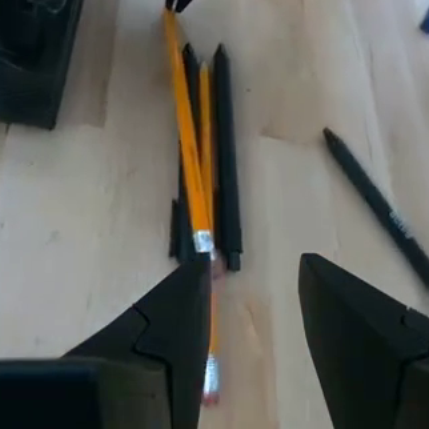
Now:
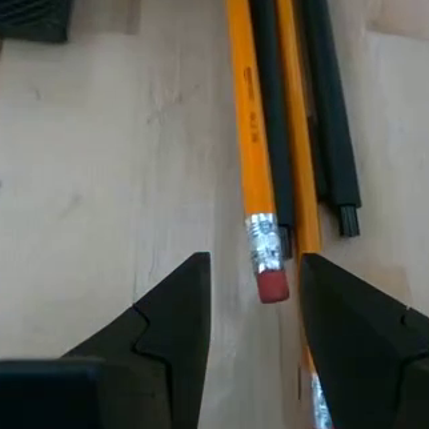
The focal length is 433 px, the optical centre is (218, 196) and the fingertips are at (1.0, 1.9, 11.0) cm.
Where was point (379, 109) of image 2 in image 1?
[262, 188]
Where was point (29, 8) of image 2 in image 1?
[31, 102]
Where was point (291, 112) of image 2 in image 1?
[207, 179]
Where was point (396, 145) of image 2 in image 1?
[270, 213]
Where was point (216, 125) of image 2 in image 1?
[151, 193]
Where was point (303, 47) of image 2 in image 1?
[214, 143]
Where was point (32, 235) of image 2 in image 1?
[23, 259]
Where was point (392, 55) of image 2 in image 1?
[274, 152]
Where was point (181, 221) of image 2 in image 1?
[126, 257]
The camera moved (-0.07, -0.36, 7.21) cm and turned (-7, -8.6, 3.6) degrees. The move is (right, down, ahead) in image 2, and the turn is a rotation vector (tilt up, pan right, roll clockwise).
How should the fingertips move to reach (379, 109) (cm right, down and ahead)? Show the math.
In image 1: (262, 188)
Lens distortion: small
With the camera's turn undone = (262, 188) rotated by (7, 8.6, -3.6) degrees = (328, 129)
Parallax in x = 328 - 379 = -51 px
Pixels from centre = 328 - 218 = 110 px
Depth = (focal length * move right - pixels from centre * move ahead) / parallax = (433 * (-0.07) - 110 * 7.21) / (-51) = (-30.31 - 793.1) / (-51) = -823.41 / (-51) = 16.1 cm
Right of the camera = (x - centre x) * depth / focal length = (379 - 218) * 16.1 / 433 = 6.0 cm
Down from the camera = (y - centre y) * depth / focal length = (109 - 196) * 16.1 / 433 = -3.2 cm
From the fingertips = (right, down, depth) - fingertips = (6.0, -3.2, 16.1) - (1.0, 1.9, 11.0) = (5.0, -5.1, 5.1) cm
Between the fingers? no
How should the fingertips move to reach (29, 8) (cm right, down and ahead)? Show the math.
In image 1: (31, 102)
Lens distortion: small
With the camera's turn undone = (31, 102) rotated by (7, 8.6, -3.6) degrees = (92, 61)
Parallax in x = 92 - 29 = 63 px
Pixels from centre = 92 - 218 = -126 px
Depth = (focal length * move right - pixels from centre * move ahead) / parallax = (433 * (-0.07) - (-126) * 7.21) / 63 = (-30.31 - (-908.46)) / 63 = 878.15 / 63 = 13.9 cm
Right of the camera = (x - centre x) * depth / focal length = (29 - 218) * 13.9 / 433 = -6.1 cm
Down from the camera = (y - centre y) * depth / focal length = (8 - 196) * 13.9 / 433 = -6.0 cm
From the fingertips = (right, down, depth) - fingertips = (-6.1, -6.0, 13.9) - (1.0, 1.9, 11.0) = (-7.1, -7.9, 2.9) cm
Between the fingers? no
